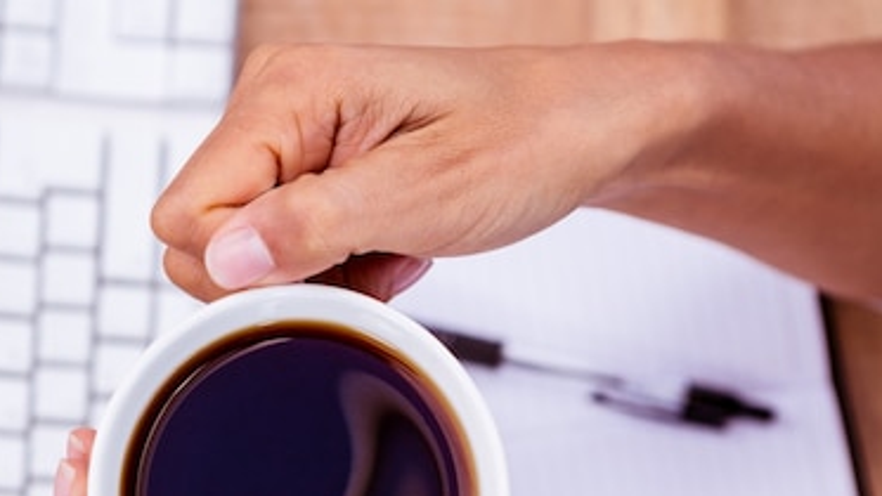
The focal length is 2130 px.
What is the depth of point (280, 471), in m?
0.481
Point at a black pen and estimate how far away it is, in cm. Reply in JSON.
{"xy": [615, 386], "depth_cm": 58.3}
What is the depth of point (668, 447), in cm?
58.6
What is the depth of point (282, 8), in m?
0.596
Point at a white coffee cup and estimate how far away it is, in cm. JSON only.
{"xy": [154, 397], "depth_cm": 45.8}
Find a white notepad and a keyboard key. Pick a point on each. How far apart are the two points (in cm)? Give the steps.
White notepad: at (668, 485), depth: about 58.6 cm
Keyboard key: at (131, 209), depth: about 55.7 cm
Difference across the image: about 16.4 cm
Depth difference = 58.6 - 55.7 = 2.9 cm
Total distance = sqrt(difference across the image^2 + depth difference^2) = sqrt(16.4^2 + 2.9^2) = 16.7 cm
